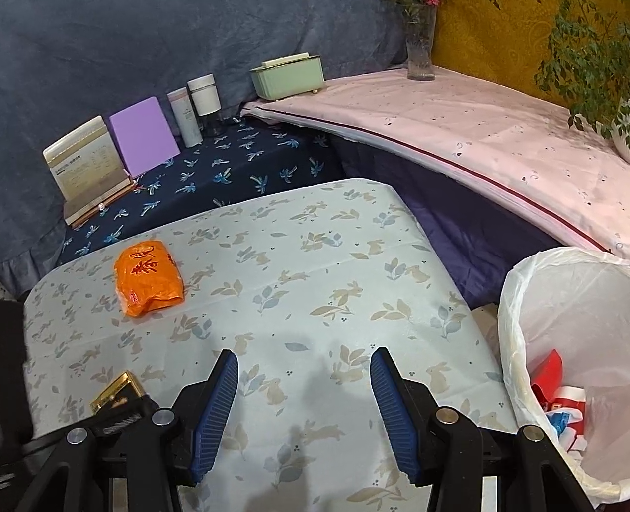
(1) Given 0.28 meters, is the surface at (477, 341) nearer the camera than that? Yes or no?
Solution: Yes.
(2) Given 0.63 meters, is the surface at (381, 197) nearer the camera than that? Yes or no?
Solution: Yes.
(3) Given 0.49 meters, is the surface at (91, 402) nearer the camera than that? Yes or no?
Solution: Yes.
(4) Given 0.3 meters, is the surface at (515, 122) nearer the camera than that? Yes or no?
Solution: No.
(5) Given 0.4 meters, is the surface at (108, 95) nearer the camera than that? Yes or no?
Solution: No.
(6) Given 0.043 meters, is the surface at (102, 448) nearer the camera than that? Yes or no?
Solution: No.
